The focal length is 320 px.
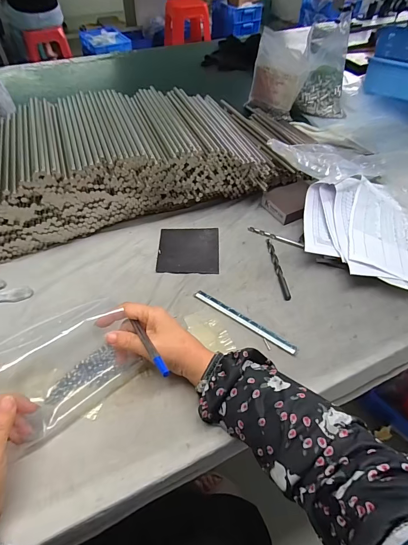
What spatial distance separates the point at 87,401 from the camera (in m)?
0.376

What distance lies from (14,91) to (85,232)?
2.117 ft

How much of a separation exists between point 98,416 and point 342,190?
49.9 centimetres

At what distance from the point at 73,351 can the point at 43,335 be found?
1.98 inches

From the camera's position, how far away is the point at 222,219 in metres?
0.586

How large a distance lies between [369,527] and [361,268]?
32.4 centimetres

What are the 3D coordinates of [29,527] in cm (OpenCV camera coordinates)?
(-16.1, 23.5, 30.0)

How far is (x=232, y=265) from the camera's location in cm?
51.8

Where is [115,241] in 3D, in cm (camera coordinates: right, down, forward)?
(-14.9, -5.2, 55.0)

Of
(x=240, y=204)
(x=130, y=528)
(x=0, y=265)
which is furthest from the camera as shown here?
(x=240, y=204)

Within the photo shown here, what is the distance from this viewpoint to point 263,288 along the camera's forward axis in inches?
19.16

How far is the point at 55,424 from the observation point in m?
0.356

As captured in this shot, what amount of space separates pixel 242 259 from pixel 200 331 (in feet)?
0.496

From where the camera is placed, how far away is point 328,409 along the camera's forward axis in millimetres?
312

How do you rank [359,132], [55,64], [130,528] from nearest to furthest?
[130,528] → [359,132] → [55,64]

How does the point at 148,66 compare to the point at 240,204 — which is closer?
the point at 240,204

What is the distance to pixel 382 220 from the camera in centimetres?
56.4

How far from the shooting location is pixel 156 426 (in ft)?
1.186

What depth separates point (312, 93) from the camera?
80.1 cm

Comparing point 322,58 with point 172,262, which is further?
point 322,58

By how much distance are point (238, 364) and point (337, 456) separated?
0.118m

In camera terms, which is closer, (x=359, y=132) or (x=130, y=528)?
(x=130, y=528)

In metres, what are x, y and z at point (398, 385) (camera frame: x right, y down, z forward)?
(0.588, 0.341, 0.980)
